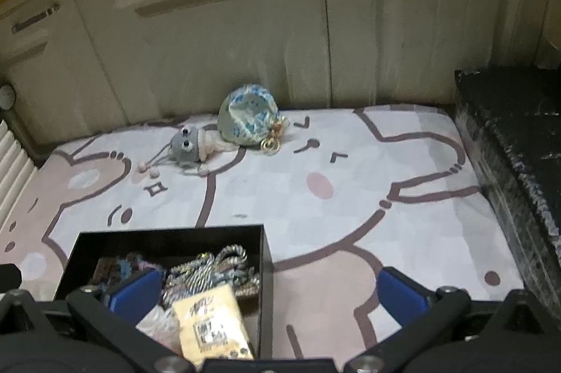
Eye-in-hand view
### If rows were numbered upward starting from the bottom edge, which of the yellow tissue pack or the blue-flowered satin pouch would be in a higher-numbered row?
The blue-flowered satin pouch.

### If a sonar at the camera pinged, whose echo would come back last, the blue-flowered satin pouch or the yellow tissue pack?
The blue-flowered satin pouch.

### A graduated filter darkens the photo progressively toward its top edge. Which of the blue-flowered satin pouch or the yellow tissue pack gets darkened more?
The blue-flowered satin pouch.

